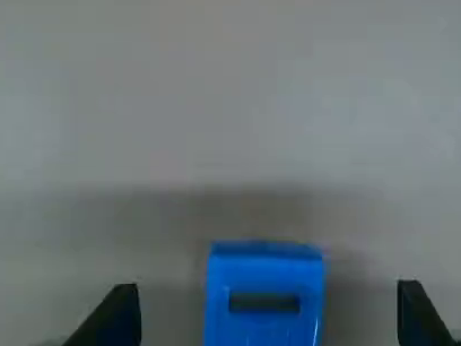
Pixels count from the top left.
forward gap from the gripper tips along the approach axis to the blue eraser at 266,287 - 2.4 centimetres
